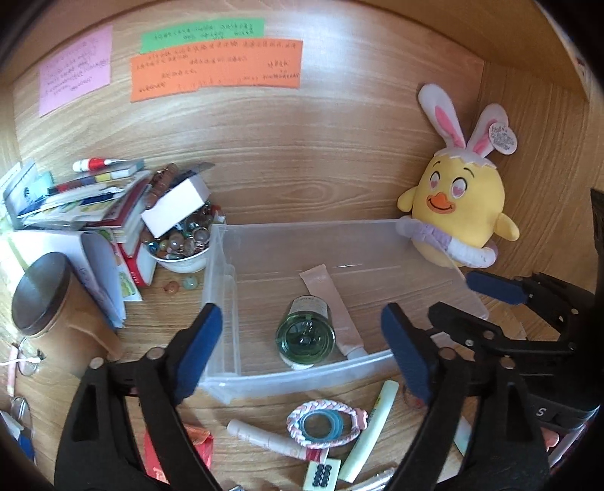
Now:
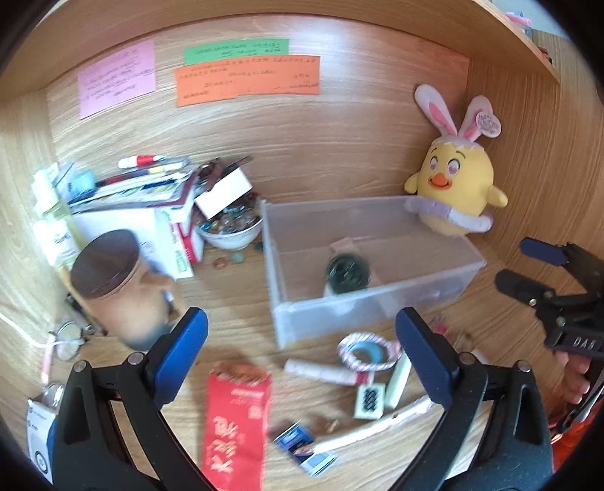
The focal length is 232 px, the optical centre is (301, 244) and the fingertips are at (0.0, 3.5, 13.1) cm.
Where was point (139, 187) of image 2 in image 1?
[78, 202]
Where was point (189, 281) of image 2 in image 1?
[137, 306]
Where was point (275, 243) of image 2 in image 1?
[233, 269]
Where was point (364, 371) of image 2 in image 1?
[316, 449]
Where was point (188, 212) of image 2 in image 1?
[132, 230]
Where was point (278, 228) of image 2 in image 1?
[235, 254]
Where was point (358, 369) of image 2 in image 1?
[309, 447]
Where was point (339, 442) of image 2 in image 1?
out of view
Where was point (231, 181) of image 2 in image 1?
[180, 196]
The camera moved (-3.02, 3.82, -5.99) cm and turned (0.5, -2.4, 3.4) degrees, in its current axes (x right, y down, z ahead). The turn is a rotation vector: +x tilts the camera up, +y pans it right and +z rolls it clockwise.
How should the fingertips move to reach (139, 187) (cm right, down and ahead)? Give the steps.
Match in image 1: (78, 202)
Lens distortion: too large to triangulate
Estimated depth ≈ 22.1 cm
Right of the camera ≈ -19.4 cm
Down from the camera ≈ -6.7 cm
From the fingertips = (right, down, depth) - fingertips = (-19.4, -6.7, 22.1) - (0.0, 3.5, 13.1) = (-19.4, -10.2, 9.0) cm
Is that point where the fingertips would close? no
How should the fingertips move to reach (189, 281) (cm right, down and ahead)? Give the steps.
Match in image 1: (137, 306)
Lens distortion: too large to triangulate
Estimated depth ≈ 29.3 cm
Right of the camera ≈ -15.6 cm
Down from the camera ≈ 5.2 cm
From the fingertips = (right, down, depth) - fingertips = (-15.6, 5.2, 29.3) - (0.0, 3.5, 13.1) = (-15.6, 1.7, 16.2) cm
Is that point where the fingertips would close? no
